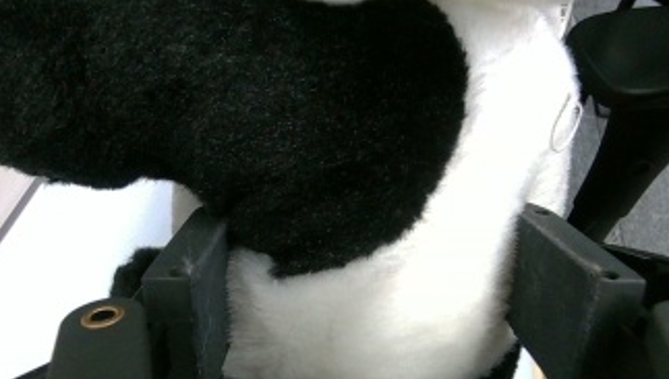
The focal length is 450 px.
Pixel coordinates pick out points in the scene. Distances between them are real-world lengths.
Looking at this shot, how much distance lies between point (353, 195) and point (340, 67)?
0.029m

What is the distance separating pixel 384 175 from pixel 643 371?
5.9cm

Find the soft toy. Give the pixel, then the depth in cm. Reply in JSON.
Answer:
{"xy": [377, 293], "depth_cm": 11.0}

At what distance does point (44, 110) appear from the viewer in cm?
9.0

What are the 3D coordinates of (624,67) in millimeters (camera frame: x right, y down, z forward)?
(209, -88, 327)

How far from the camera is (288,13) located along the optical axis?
9.9 centimetres

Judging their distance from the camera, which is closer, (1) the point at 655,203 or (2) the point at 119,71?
(2) the point at 119,71

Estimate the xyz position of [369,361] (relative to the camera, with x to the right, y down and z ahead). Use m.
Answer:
(0.009, 0.044, 0.113)

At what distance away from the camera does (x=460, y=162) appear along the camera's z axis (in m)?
0.108

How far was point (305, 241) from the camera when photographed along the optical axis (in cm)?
10.5

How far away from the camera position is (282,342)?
92 millimetres

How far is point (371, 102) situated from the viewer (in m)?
0.100

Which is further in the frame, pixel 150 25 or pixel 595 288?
pixel 150 25

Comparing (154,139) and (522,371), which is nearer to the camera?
(154,139)

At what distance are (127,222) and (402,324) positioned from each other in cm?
21.6

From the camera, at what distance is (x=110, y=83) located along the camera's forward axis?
0.301 ft

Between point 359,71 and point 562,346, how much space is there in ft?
0.220

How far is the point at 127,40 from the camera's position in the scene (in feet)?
0.309
